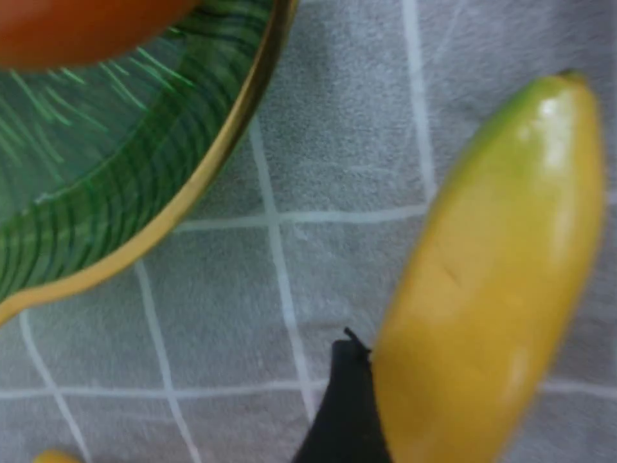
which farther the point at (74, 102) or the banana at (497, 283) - The point at (74, 102)
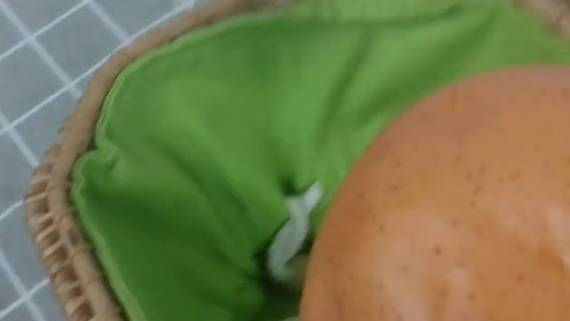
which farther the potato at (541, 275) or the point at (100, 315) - The point at (100, 315)
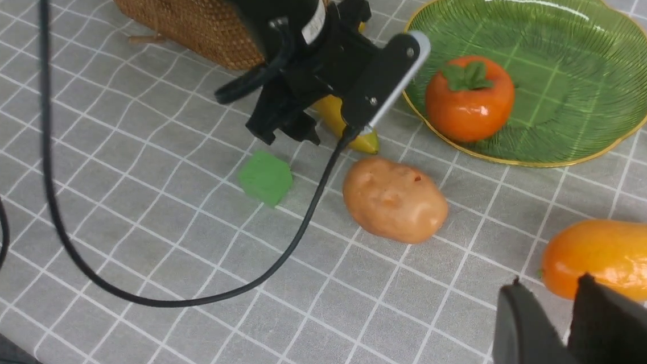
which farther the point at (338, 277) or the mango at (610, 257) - The point at (338, 277)
